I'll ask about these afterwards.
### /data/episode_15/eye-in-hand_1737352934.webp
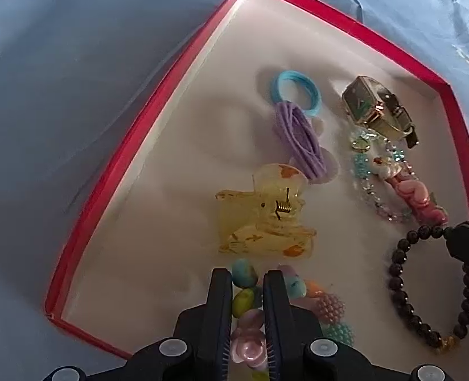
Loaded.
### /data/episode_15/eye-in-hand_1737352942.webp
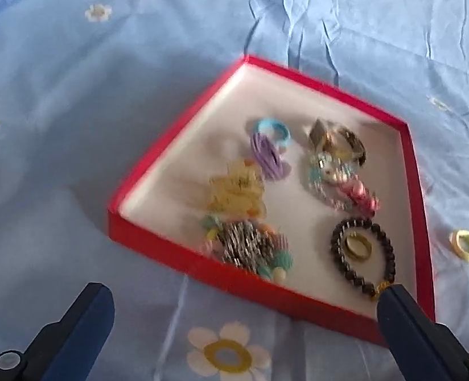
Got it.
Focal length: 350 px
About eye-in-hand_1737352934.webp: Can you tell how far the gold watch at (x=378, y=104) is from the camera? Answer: 21.0 centimetres from the camera.
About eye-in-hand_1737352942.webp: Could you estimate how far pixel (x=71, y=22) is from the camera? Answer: Maybe 46.7 centimetres.
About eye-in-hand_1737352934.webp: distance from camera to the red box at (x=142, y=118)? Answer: Looks like 13.1 centimetres.
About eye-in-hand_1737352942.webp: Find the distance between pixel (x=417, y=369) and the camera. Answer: Roughly 7.4 centimetres.
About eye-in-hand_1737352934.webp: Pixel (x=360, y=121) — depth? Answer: I'd estimate 21.8 centimetres.
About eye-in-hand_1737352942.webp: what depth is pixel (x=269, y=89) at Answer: Roughly 39.3 centimetres.
